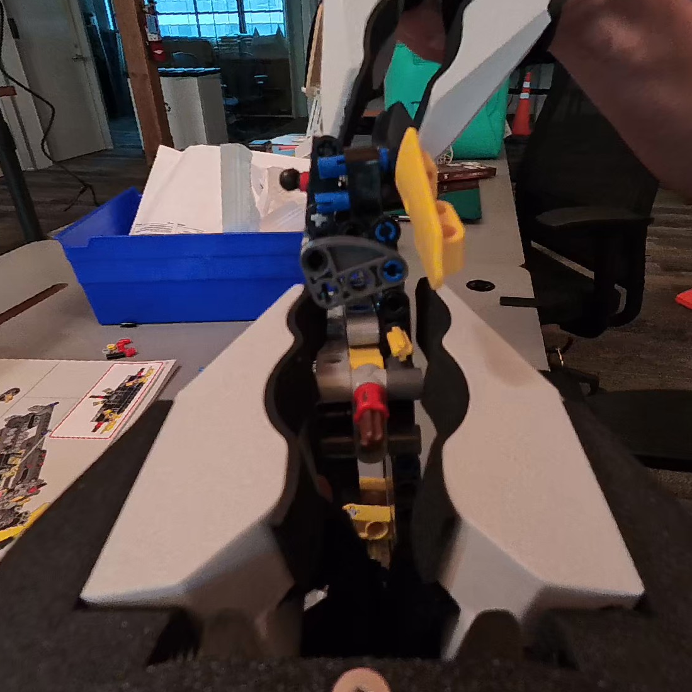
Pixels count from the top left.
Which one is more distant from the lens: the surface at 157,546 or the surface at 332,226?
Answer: The surface at 332,226
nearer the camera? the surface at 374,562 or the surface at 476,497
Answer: The surface at 476,497
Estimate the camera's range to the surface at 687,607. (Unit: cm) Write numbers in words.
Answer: Six centimetres
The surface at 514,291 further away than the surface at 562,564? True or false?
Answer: True
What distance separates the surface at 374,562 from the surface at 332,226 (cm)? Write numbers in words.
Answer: Eight centimetres
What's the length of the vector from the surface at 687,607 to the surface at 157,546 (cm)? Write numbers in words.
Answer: Seven centimetres
